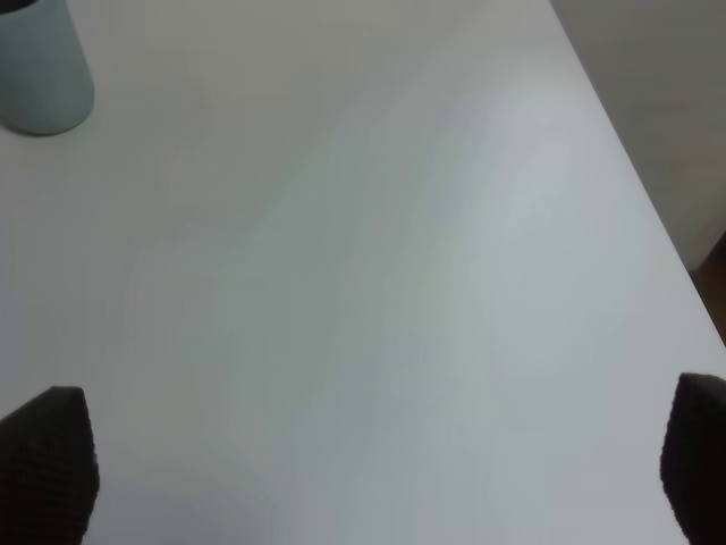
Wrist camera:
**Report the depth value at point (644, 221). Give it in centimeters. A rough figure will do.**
41 centimeters

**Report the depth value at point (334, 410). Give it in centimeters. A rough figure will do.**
32 centimeters

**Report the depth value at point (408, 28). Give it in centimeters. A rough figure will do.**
53 centimeters

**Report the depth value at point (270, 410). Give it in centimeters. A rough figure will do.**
32 centimeters

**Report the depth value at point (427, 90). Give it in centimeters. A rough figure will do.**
48 centimeters

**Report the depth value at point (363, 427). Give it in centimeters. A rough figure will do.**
32 centimeters

